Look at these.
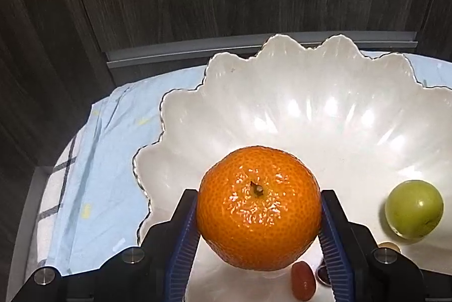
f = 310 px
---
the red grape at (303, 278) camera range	19.6 cm
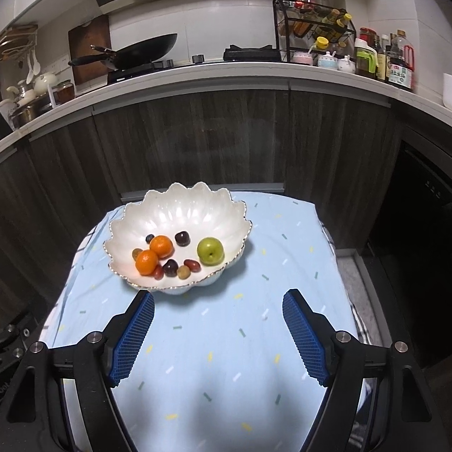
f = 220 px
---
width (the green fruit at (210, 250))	4.7 cm
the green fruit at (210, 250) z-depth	38.1 cm
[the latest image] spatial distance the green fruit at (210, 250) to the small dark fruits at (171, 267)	7.8 cm
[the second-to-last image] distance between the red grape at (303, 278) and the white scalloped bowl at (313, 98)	17.2 cm
